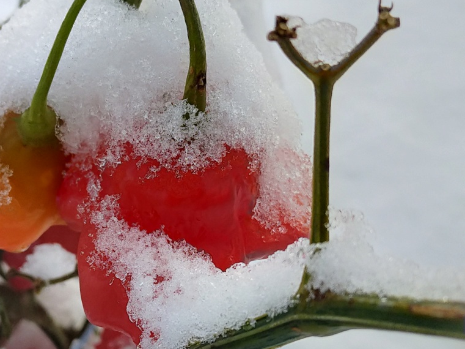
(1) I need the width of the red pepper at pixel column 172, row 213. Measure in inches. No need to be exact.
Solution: 2 inches
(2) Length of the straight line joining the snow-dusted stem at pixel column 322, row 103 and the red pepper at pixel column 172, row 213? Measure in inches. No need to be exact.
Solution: 2 inches
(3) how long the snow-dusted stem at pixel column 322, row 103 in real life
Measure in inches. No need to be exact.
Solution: 2 inches
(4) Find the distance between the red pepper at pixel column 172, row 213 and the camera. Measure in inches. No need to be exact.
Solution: 9 inches
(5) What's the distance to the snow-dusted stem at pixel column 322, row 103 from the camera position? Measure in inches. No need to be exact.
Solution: 7 inches
